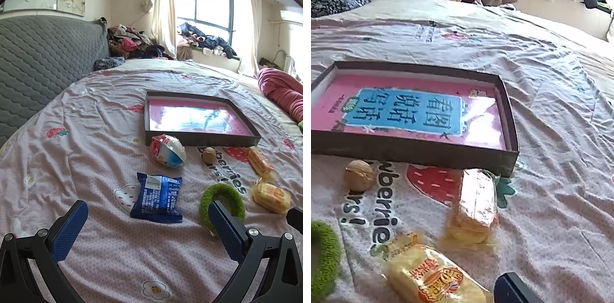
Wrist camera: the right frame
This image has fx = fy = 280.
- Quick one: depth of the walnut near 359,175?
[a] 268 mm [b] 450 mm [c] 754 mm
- a
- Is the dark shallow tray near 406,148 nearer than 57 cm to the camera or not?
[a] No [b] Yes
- b
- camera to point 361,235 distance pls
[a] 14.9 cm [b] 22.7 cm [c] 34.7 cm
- b
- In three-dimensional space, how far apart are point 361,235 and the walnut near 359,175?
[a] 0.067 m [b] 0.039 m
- a
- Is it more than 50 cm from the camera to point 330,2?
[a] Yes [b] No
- a
